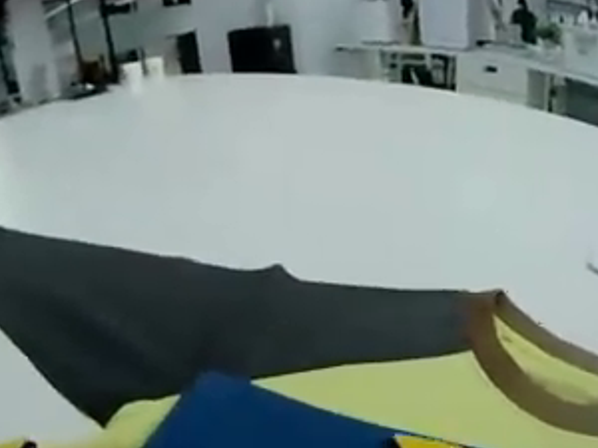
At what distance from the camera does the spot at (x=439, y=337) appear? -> 8.6 inches
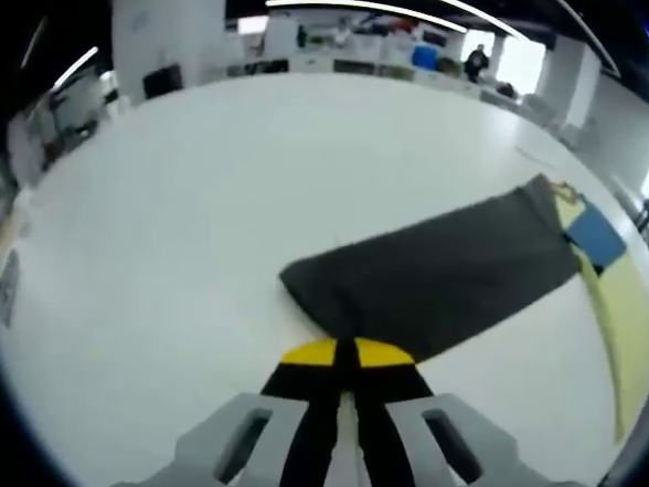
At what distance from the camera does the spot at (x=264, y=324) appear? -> 5.1 inches
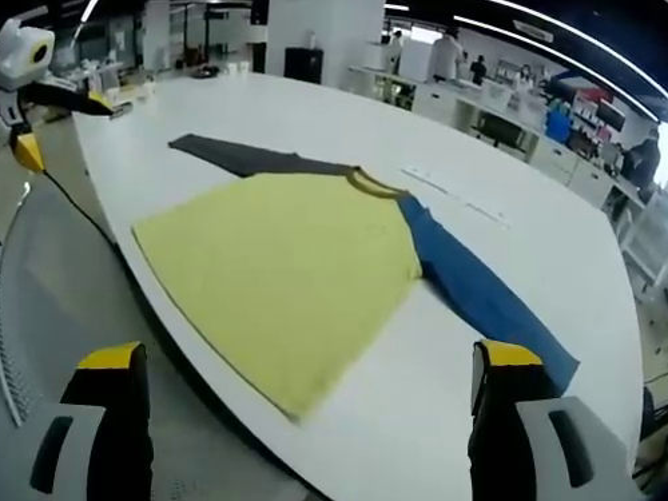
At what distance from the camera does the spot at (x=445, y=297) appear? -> 14.2 inches
